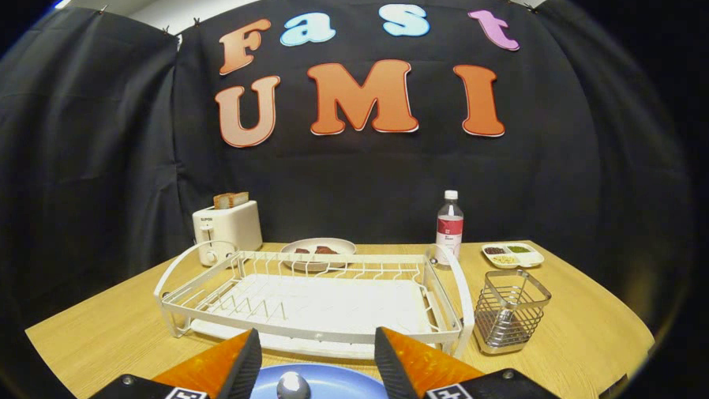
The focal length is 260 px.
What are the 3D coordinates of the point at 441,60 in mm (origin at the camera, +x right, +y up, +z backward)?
(323, 562, -746)

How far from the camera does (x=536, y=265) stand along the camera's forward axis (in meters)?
0.500

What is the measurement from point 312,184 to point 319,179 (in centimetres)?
3.2

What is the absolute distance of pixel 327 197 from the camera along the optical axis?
2.874ft

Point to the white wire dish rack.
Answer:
[309,303]

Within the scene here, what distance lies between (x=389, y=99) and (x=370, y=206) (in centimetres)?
41.4

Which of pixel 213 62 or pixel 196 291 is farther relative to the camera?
pixel 213 62

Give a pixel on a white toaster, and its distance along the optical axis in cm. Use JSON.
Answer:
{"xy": [226, 231], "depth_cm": 56.1}

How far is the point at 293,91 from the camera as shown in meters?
0.840

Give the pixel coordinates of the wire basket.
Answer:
[509,311]

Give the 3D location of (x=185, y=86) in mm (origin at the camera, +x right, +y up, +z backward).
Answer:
(-703, 603, -854)

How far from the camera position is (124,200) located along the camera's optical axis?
66.7 centimetres

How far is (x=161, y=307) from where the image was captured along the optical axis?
25.8 centimetres

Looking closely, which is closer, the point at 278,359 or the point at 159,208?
the point at 278,359

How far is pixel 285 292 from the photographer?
0.443m

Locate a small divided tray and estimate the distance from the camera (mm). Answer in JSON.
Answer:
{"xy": [511, 254], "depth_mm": 577}

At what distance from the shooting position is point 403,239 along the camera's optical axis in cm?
85.0

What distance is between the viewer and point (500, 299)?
0.818 feet

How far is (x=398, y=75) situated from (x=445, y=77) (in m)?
0.163

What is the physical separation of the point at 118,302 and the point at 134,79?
982 mm

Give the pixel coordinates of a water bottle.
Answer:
[448,225]

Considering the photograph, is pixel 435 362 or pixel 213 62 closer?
pixel 435 362
